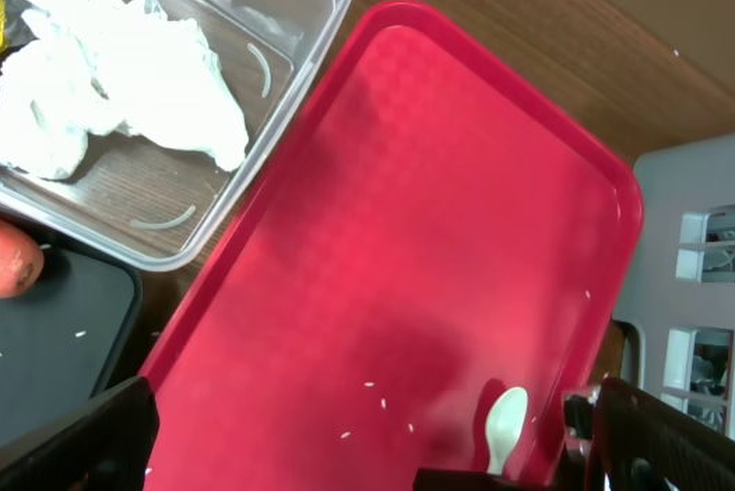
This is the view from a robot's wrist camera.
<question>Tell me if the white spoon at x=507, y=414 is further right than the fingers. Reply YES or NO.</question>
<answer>YES</answer>
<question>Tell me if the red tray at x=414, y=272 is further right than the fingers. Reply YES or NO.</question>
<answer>YES</answer>
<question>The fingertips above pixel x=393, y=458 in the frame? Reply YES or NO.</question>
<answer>YES.</answer>
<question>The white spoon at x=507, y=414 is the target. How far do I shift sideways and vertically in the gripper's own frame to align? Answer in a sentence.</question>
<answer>The sideways and vertical offset from the gripper's axis to the white spoon at x=507, y=414 is 9.9 centimeters right and 20.1 centimeters down.</answer>
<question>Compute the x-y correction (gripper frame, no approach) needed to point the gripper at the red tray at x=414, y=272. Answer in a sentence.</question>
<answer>In gripper coordinates, pointing the fingers straight at the red tray at x=414, y=272 calls for a shift of 2.6 centimeters right and 9.8 centimeters down.</answer>
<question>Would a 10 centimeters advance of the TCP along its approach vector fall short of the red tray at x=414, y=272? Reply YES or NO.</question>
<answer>YES</answer>
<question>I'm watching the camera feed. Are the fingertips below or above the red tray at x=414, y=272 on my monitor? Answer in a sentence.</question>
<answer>In the image, the fingertips are below the red tray at x=414, y=272.</answer>
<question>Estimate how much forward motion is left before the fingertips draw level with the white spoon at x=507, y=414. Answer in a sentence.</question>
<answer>Along the gripper's pointing direction, the white spoon at x=507, y=414 lies ahead of the fingertips by 18.3 centimeters.</answer>
